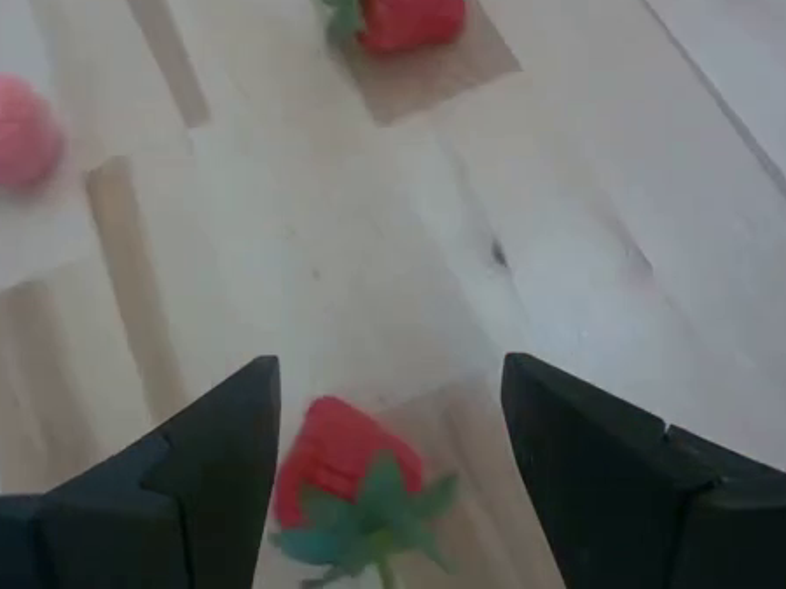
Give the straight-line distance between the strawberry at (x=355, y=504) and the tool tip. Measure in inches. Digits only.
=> 1.0
